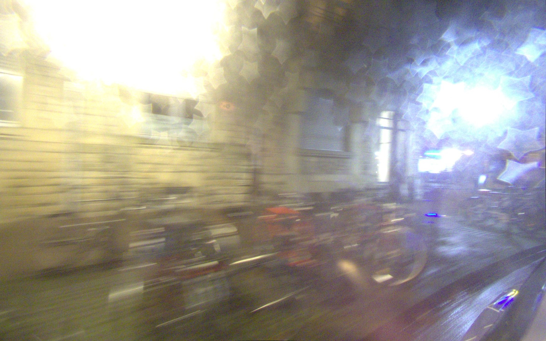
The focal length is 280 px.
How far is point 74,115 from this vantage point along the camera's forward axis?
5.58 m

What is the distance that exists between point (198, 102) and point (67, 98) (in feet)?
9.39

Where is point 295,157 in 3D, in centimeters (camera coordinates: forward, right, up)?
(887, 82, 29)

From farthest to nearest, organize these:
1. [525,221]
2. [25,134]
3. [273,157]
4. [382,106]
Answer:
[382,106], [273,157], [525,221], [25,134]

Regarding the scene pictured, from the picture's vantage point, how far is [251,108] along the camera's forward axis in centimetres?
808

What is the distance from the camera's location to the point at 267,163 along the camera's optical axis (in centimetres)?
839

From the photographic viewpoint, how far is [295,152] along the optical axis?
8839 mm

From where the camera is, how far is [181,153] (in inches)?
267

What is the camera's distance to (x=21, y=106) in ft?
16.8

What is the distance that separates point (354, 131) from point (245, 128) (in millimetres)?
4246

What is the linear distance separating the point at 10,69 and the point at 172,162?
3.26 meters

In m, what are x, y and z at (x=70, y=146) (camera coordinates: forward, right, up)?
(5.57, -3.92, 0.39)

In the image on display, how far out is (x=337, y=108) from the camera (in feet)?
32.3

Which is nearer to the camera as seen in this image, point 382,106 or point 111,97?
point 111,97

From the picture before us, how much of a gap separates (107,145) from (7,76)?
2.09 meters

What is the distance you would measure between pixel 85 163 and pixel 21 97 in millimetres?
1507

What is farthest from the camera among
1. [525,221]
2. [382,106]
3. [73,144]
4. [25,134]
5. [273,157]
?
[382,106]

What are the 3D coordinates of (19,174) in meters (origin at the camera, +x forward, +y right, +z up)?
(5.04, -4.47, -0.12)

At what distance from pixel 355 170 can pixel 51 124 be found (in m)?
8.66

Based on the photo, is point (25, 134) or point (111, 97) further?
point (111, 97)

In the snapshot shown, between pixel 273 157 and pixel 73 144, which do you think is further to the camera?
pixel 273 157

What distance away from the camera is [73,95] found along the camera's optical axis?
5.63 m

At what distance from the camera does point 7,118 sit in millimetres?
5114
